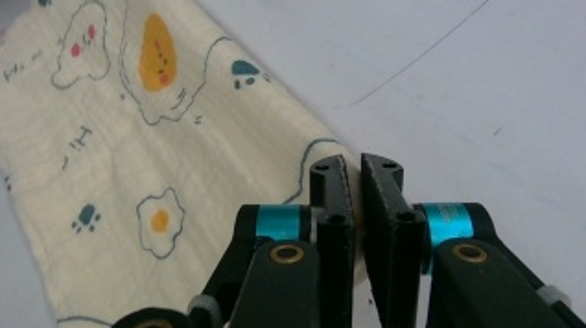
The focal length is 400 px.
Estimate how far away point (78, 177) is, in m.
0.21
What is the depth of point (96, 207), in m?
0.20
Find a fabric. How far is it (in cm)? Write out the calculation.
Position in the image: (150, 133)
Edge pixels: (18, 218), (226, 35)
Size in pixels = √((226 - 18)² + (218 - 35)²) = 277 px
Real size ≈ 14.2 cm
Depth = focal length · real size / size in pixels = 400 · 14.2 / 277 = 20.5 cm
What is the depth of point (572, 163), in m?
0.16
